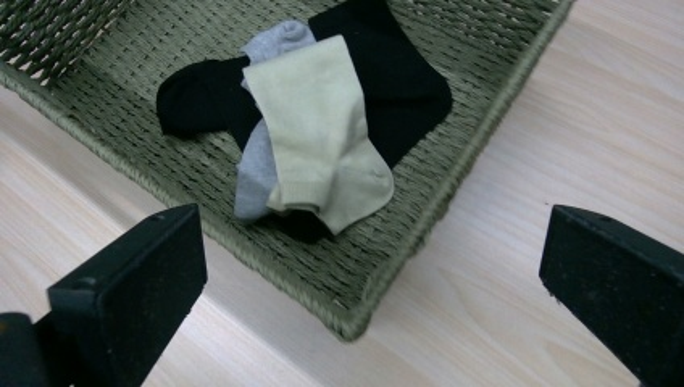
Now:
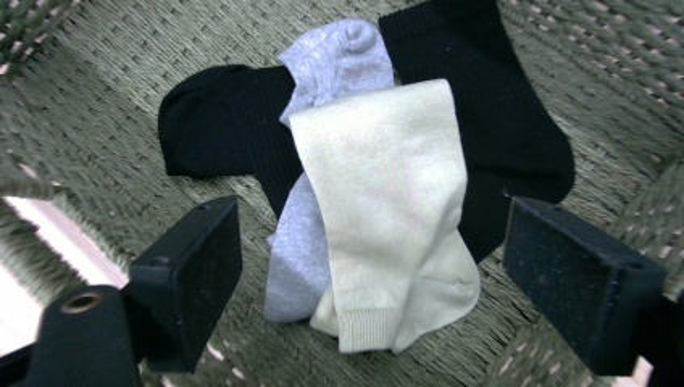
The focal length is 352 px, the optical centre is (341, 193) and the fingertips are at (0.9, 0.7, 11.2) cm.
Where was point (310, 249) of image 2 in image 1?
[265, 163]
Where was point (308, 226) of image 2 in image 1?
[263, 146]
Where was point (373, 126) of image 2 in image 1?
[297, 67]
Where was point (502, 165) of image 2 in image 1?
[400, 97]
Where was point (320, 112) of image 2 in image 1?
[262, 63]
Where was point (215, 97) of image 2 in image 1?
[196, 81]
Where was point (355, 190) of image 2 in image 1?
[289, 109]
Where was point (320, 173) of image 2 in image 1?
[264, 98]
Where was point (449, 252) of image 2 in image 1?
[364, 154]
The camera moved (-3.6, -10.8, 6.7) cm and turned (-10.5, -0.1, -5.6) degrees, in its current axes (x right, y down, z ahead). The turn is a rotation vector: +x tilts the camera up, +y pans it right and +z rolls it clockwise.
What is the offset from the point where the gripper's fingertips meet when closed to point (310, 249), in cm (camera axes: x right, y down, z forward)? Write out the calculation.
Same point in image 1: (265, 163)
Lens distortion: small
Corrected for the turn = (265, 163) rotated by (10.5, 0.1, 5.6) degrees = (270, 89)
Shift in y = 89 - 249 = -160 px
Pixels from centre = 89 - 193 = -104 px
Depth = (focal length × move down - pixels from centre × move ahead) / shift = (352 × (-10.8) - (-104) × 6.7) / (-160) = (-3801.6 - (-696.8)) / (-160) = -3104.8 / (-160) = 19.4 cm
Right of the camera = (x - centre x) × depth / focal length = (310 - 341) × 19.4 / 352 = -1.7 cm
Down from the camera = (y - centre y) × depth / focal length = (249 - 193) × 19.4 / 352 = 3.1 cm
Offset = (right, down, depth) - fingertips = (-1.7, 3.1, 19.4) - (0.9, 0.7, 11.2) = (-2.6, 2.4, 8.2) cm
Is that point where the fingertips would close? no
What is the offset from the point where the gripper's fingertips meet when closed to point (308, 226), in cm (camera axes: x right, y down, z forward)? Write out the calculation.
Same point in image 1: (263, 146)
Lens distortion: small
Corrected for the turn = (263, 146) rotated by (10.5, 0.1, 5.6) degrees = (269, 70)
Shift in y = 70 - 226 = -156 px
Pixels from centre = 70 - 193 = -123 px
Depth = (focal length × move down - pixels from centre × move ahead) / shift = (352 × (-10.8) - (-123) × 6.7) / (-156) = (-3801.6 - (-824.1)) / (-156) = -2977.5 / (-156) = 19.1 cm
Right of the camera = (x - centre x) × depth / focal length = (308 - 341) × 19.1 / 352 = -1.8 cm
Down from the camera = (y - centre y) × depth / focal length = (226 - 193) × 19.1 / 352 = 1.8 cm
Offset = (right, down, depth) - fingertips = (-1.8, 1.8, 19.1) - (0.9, 0.7, 11.2) = (-2.7, 1.1, 7.9) cm
Is that point where the fingertips would close? no
